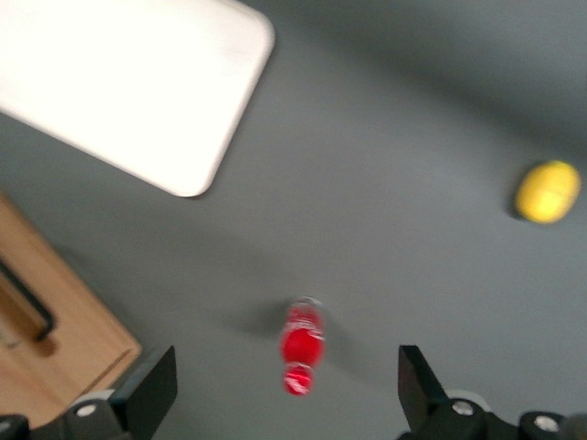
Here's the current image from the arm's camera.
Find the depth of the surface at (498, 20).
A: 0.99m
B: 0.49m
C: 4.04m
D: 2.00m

B

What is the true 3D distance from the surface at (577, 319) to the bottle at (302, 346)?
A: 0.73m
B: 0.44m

B

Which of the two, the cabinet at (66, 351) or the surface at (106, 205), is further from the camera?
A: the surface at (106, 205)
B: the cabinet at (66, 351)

A

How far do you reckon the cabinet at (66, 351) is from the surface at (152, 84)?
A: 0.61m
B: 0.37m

B

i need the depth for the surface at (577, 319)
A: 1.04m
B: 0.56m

B

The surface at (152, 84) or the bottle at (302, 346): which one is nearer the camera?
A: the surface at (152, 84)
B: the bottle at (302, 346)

B

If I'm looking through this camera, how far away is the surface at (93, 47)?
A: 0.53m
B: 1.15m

A

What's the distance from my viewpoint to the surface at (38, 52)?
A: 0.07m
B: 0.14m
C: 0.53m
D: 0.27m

C

